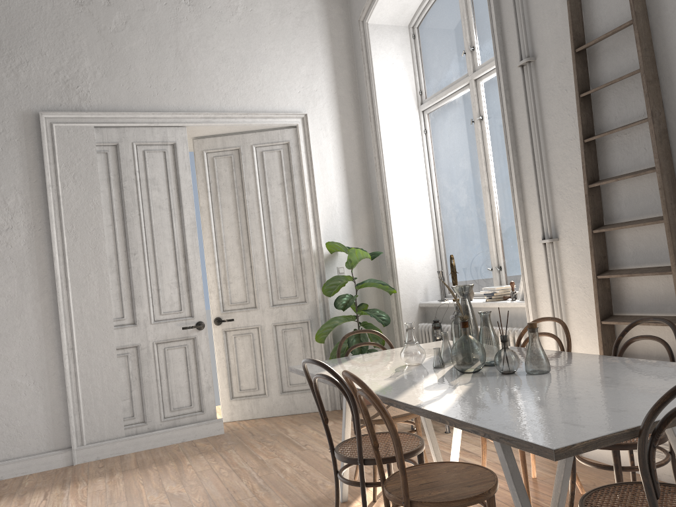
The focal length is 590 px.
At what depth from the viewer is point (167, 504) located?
363 centimetres

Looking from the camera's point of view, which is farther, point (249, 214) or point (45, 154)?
point (249, 214)

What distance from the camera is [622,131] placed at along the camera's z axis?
10.4ft

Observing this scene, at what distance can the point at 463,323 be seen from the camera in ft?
8.68

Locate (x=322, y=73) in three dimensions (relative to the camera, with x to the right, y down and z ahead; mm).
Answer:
(-157, -1874, 5932)

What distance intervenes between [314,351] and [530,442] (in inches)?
167

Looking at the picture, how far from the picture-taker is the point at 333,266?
5819 millimetres

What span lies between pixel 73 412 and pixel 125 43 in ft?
10.6

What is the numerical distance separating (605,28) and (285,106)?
3.23 m

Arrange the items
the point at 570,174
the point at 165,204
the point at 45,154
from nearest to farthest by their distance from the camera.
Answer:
the point at 570,174 < the point at 45,154 < the point at 165,204

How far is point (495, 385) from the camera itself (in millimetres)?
2302

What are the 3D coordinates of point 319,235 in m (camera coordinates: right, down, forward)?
(-0.18, -0.23, 5.75)

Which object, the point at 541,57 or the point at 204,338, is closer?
the point at 541,57

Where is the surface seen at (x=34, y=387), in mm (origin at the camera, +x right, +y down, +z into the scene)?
(-2456, 1047, 4741)

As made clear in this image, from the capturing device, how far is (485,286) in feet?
17.2

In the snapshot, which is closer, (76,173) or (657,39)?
(657,39)

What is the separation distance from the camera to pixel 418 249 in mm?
5781

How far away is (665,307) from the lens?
3033mm

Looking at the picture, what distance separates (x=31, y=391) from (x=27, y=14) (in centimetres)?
314

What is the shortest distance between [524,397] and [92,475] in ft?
11.9

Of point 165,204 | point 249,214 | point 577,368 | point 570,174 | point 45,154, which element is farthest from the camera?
point 249,214

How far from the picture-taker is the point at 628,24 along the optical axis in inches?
117

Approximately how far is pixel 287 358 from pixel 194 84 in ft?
9.02
